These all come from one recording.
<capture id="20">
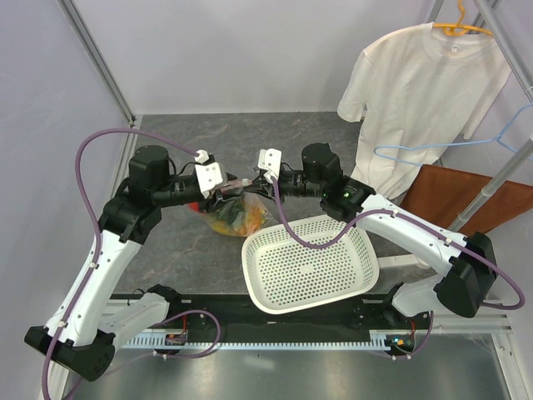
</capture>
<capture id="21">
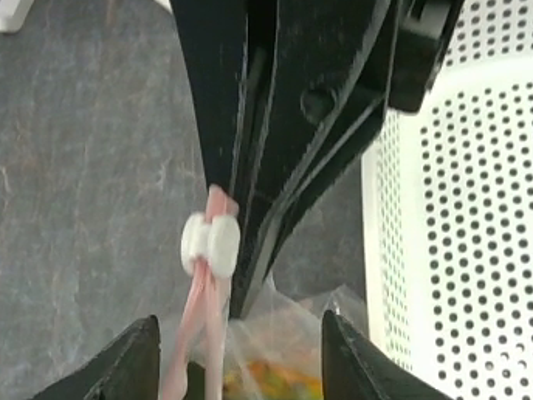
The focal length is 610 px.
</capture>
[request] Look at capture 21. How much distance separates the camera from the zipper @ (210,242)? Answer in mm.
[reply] 156 mm.
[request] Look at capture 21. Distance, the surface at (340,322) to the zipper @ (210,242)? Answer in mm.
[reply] 39 mm.
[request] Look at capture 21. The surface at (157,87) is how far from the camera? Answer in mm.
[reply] 630 mm.
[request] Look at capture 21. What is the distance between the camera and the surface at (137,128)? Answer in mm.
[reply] 612 mm.
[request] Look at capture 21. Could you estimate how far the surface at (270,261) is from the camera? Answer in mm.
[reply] 190 mm.
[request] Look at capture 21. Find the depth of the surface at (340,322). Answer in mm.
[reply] 140 mm.
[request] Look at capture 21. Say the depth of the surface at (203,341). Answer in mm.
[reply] 165 mm.
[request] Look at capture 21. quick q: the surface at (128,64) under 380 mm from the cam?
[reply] No.
